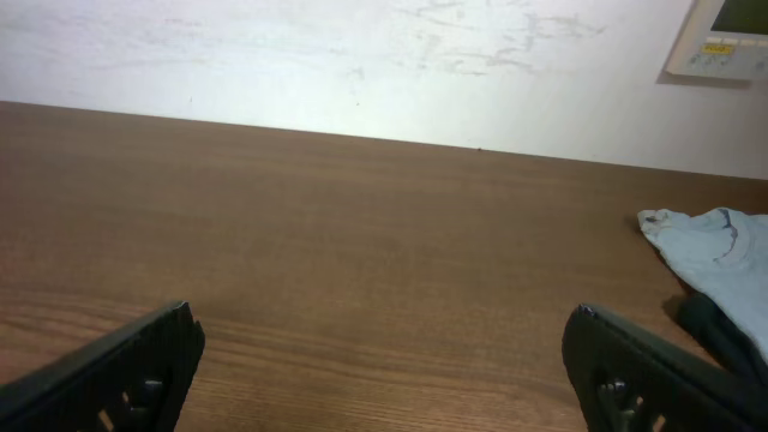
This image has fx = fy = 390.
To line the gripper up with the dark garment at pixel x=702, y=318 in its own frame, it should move 274 mm right and 147 mm down.
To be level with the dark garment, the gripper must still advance 194 mm.
